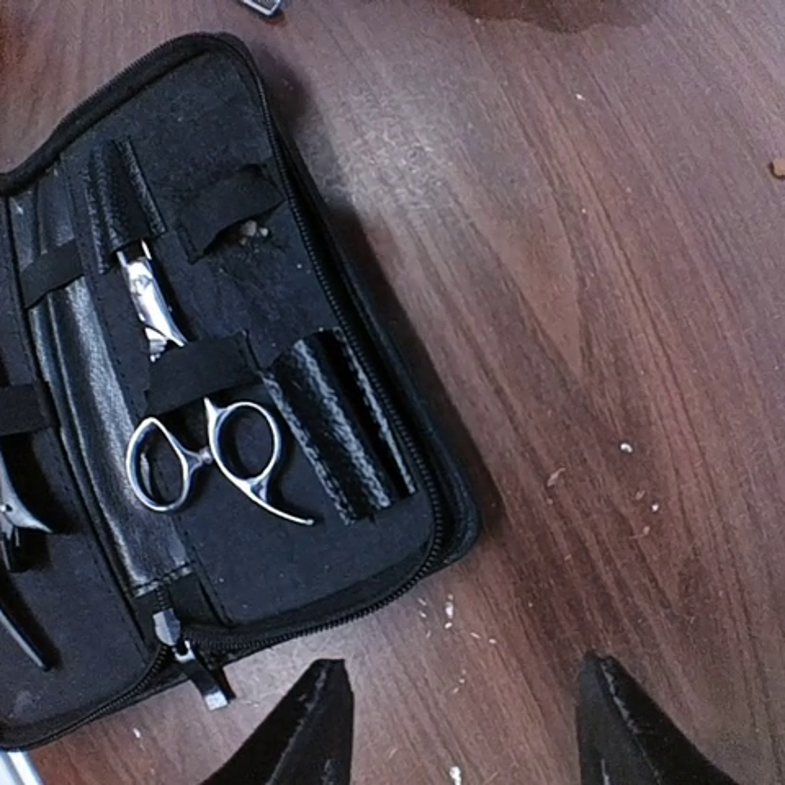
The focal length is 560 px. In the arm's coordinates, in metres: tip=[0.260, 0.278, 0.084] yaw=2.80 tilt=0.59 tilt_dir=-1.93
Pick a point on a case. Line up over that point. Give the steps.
Case: pixel (174, 167)
Going straight down, the gripper lands at: (462, 606)
Error right in the picture ≈ -0.102 m
Error up in the picture ≈ 0.149 m
Picture right, in the arm's axes = (cos(yaw), sin(yaw)) = (cos(2.80), sin(2.80)) = (-0.942, 0.335)
Picture up, in the arm's axes = (-sin(yaw), cos(yaw)) = (-0.335, -0.942)
Move = error right * picture right + error up * picture up = -0.102 * (-0.942, 0.335) + 0.149 * (-0.335, -0.942) = (0.046, -0.175) m
Goal = tip + move = (0.260, 0.278) + (0.046, -0.175) = (0.306, 0.103) m
Length of the move = sqrt(0.046^2 + (-0.175)^2) = 0.181 m
Lined up before the move (within 0.02 m)? 0.181 >= 0.02, so no
